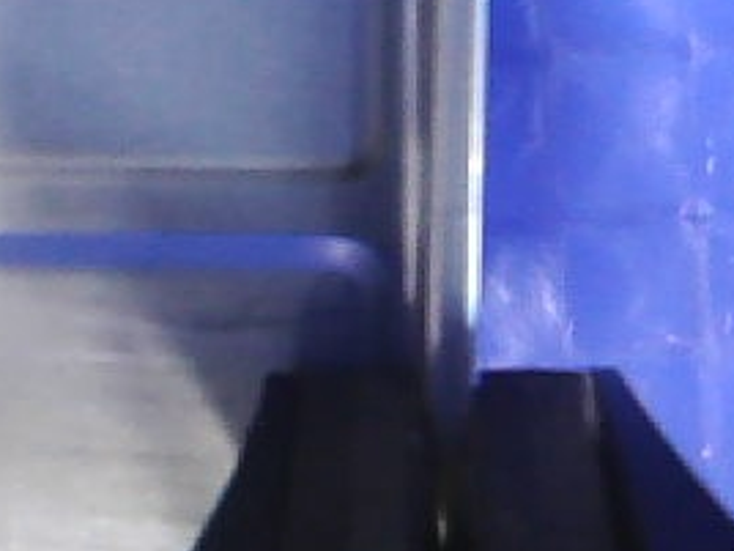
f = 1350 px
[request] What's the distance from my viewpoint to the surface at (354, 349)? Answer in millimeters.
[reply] The depth is 122 millimeters.
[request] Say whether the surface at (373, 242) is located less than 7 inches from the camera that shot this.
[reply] Yes
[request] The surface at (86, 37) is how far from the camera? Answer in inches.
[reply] 4.7 inches.
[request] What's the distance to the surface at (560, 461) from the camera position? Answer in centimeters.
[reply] The surface at (560, 461) sits about 9.9 centimeters away.
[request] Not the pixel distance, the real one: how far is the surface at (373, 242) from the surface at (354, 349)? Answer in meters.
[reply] About 0.010 meters apart.
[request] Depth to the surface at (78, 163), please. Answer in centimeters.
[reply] That's 12.1 centimeters.
